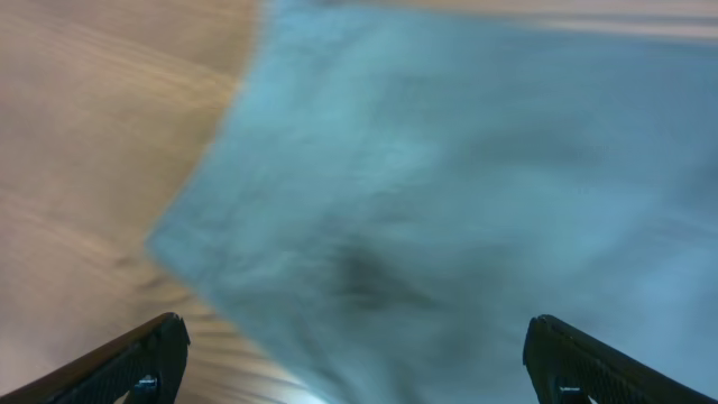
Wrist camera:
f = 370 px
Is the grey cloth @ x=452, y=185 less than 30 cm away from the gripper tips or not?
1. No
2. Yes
2. Yes
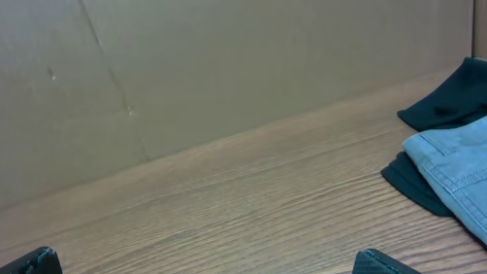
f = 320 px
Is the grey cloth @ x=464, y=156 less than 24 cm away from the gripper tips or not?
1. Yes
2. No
2. No
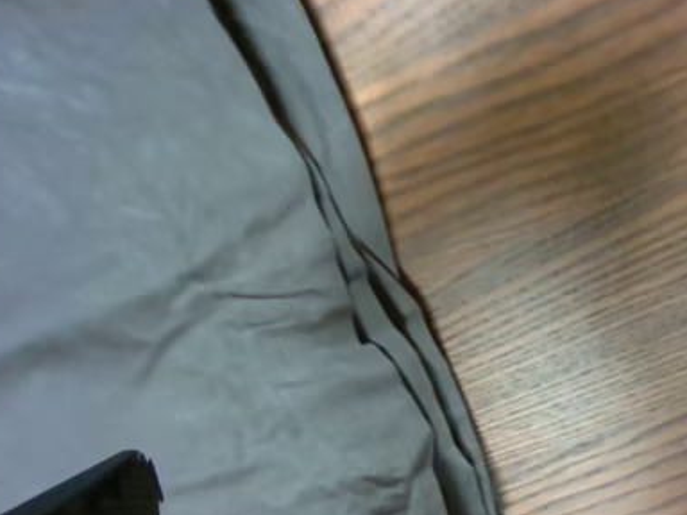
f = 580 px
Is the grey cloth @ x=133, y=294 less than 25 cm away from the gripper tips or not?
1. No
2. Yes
2. Yes
